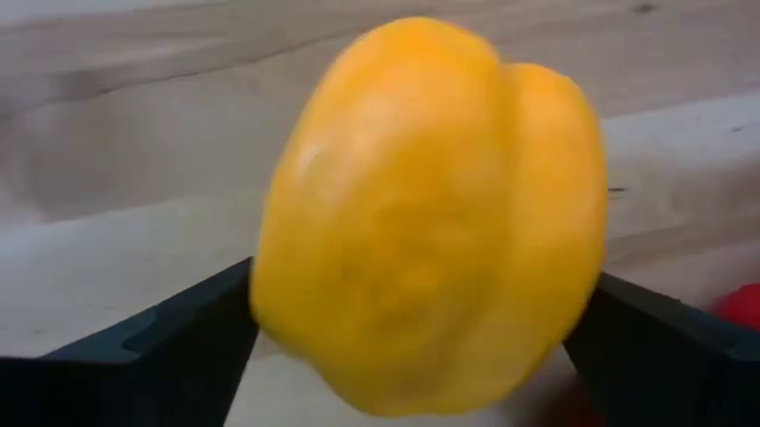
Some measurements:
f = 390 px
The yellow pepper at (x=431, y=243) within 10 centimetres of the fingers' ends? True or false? True
